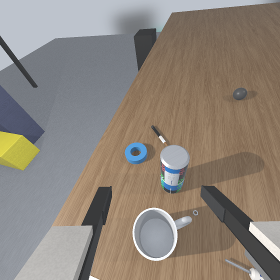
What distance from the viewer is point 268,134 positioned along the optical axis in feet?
1.37

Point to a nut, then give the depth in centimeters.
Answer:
(195,211), 31.5 centimeters

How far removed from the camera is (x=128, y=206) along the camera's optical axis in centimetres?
34.3

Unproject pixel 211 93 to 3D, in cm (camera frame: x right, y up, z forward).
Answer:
(28.4, 18.3, 56.7)

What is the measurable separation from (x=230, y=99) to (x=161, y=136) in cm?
31.4

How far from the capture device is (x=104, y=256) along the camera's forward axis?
11.37 inches

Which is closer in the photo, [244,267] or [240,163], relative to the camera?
[244,267]

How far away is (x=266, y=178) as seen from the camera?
34.3cm

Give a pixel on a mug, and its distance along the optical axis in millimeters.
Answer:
[157, 233], 299 millimeters

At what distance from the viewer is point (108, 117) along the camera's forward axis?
193.4cm

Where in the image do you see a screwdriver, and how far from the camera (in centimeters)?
[251,272], 24.1 centimeters

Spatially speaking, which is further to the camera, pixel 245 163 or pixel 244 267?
pixel 245 163

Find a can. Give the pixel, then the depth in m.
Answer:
(173, 167), 0.247 m

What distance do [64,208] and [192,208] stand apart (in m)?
0.31

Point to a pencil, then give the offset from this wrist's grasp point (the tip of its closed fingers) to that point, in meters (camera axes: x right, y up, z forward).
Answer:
(159,135), offset (0.047, 0.055, 0.338)

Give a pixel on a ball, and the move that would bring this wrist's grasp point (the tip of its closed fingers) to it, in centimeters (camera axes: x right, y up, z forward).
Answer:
(240,93), offset (33.3, 20.1, 37.9)

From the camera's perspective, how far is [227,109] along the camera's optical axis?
0.50 meters

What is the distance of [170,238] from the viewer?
291 millimetres

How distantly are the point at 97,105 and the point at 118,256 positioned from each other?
207.2 centimetres

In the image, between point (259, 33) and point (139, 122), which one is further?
point (259, 33)

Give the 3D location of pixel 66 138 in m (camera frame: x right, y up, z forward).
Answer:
(-0.913, 0.022, 1.785)

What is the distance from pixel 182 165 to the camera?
0.25 m

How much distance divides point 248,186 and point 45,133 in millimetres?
2164
